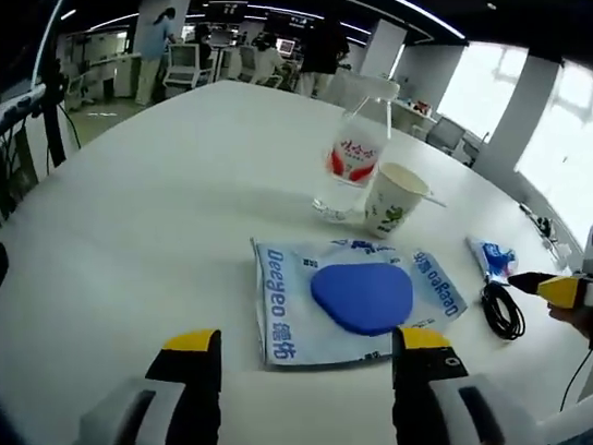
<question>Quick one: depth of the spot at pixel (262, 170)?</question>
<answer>Around 32.8 centimeters.</answer>
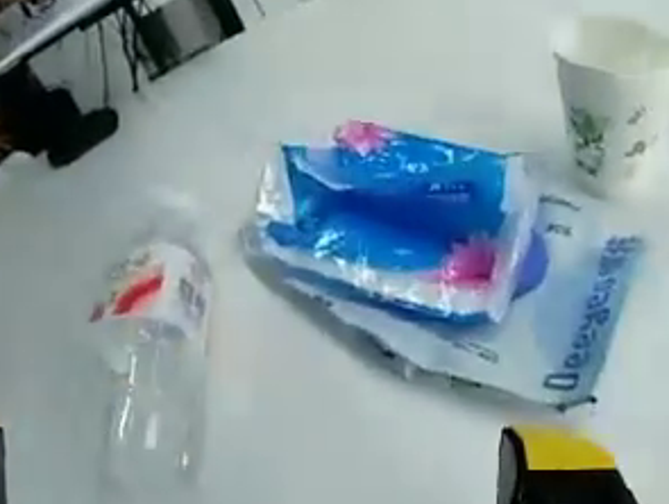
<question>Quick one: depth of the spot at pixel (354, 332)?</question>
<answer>Around 23.0 centimeters.</answer>
